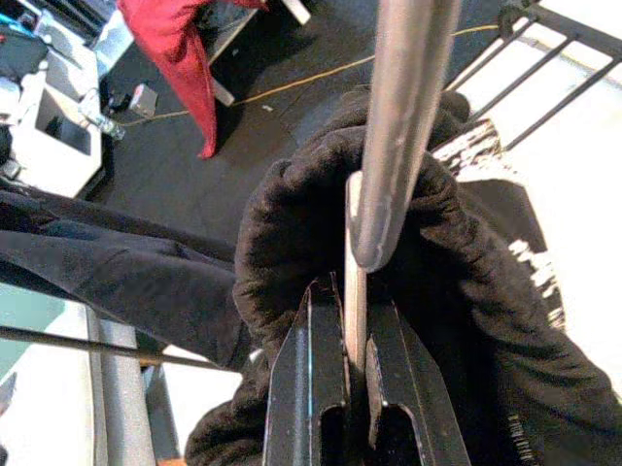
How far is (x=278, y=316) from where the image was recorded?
104 mm

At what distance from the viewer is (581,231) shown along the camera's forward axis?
75.6cm

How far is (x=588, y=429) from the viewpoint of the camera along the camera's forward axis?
0.329 ft

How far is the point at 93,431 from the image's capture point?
35.18 inches

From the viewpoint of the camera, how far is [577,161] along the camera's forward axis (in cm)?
79.5

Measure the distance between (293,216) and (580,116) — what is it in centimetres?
94.8

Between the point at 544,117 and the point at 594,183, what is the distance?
174mm

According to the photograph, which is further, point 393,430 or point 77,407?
point 77,407

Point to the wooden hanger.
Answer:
[354, 262]

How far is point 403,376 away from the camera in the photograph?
0.067m

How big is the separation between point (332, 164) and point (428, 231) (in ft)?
0.089

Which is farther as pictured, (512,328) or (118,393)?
(118,393)

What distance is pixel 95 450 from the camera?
2.860 ft

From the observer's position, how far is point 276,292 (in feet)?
0.336

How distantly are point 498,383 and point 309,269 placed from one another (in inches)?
2.27

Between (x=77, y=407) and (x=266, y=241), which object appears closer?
(x=266, y=241)

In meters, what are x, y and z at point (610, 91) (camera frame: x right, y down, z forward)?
(0.615, -0.280, 0.804)

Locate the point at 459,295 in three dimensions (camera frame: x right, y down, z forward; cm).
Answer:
(3.7, 1.7, 9.8)
